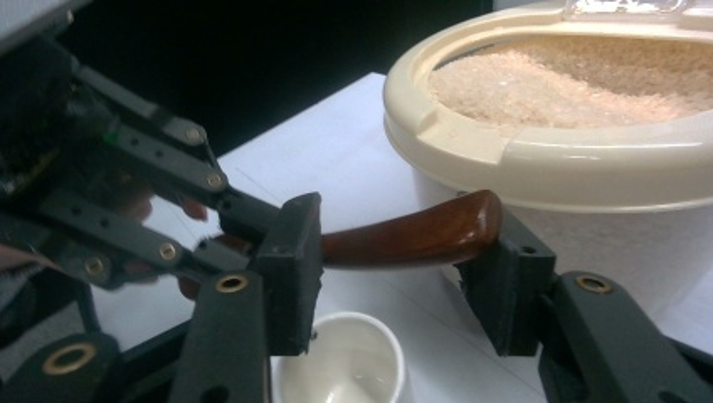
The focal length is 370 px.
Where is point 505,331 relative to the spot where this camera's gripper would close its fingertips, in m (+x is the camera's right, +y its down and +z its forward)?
(0.023, 0.019, -0.035)

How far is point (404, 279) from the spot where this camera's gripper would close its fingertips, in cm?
18.7

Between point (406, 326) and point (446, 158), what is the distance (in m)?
0.15

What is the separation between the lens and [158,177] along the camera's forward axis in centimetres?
14.7

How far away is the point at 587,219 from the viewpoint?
147mm

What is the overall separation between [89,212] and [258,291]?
0.334 feet

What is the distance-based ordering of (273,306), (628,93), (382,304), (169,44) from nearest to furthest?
(273,306), (628,93), (382,304), (169,44)

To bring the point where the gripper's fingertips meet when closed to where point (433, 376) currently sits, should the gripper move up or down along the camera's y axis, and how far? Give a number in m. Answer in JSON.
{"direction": "down", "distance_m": 0.101}

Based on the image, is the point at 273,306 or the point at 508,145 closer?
the point at 273,306

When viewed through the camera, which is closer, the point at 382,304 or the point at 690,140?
the point at 690,140

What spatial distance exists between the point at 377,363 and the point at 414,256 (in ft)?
0.47

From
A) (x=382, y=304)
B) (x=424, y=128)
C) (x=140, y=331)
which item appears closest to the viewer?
(x=424, y=128)

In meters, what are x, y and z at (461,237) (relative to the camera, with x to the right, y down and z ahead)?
(0.024, 0.008, 0.081)

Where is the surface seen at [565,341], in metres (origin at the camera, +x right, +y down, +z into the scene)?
(0.039, 0.026, 0.066)

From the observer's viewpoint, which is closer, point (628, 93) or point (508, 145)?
point (508, 145)

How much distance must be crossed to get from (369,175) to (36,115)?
31.3 cm

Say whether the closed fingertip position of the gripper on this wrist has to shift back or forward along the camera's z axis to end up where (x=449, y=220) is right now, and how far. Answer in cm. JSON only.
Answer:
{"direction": "back", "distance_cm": 2.7}

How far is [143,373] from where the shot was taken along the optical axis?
6.0 centimetres

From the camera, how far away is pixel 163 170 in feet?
0.47

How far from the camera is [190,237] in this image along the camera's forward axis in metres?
0.39

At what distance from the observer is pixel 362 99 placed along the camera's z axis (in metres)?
0.56

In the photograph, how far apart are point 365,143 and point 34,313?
382 millimetres

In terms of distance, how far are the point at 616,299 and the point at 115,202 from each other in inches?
7.14

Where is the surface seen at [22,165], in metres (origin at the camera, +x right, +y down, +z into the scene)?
(-0.113, -0.013, 0.123)

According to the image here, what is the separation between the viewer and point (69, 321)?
326 mm

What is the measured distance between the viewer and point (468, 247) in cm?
8.1

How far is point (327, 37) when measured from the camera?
3.778 ft
